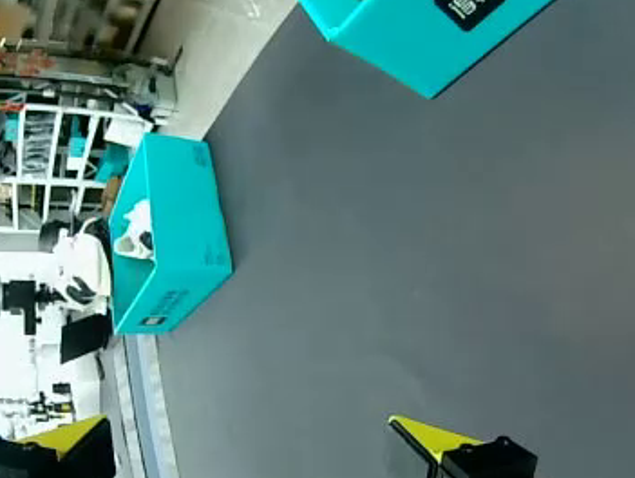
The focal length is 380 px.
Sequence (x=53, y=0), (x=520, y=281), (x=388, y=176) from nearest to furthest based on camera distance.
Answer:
1. (x=520, y=281)
2. (x=388, y=176)
3. (x=53, y=0)

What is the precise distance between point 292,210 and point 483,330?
30.9 centimetres

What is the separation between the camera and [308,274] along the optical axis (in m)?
0.492

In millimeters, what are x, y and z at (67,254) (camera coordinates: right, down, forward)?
(-421, 17, 546)

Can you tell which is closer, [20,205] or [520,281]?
[520,281]

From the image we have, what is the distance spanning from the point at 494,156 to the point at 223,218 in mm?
496

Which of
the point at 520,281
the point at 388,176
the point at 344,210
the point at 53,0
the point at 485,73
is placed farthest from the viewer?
the point at 53,0

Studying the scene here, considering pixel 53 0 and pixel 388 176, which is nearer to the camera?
pixel 388 176

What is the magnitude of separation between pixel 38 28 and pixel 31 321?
5484 millimetres

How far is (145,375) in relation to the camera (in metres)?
1.169

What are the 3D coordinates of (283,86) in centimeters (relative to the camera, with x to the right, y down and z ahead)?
(-4.6, -24.1, 56.4)

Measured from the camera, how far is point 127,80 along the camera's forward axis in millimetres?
2976

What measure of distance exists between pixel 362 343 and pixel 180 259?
32.9 cm

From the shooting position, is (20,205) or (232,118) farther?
(20,205)

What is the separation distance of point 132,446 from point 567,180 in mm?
1527

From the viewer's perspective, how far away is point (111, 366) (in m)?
1.466

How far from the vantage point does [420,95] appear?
0.375 metres

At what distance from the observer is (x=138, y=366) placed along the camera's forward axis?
1.214 meters

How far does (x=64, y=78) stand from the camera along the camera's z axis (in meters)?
2.529

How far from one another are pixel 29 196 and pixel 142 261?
14.319 ft

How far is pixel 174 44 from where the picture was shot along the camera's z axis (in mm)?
3445

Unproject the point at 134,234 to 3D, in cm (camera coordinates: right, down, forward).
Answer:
(-40.8, -1.7, 78.8)

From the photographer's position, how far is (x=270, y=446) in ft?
1.710
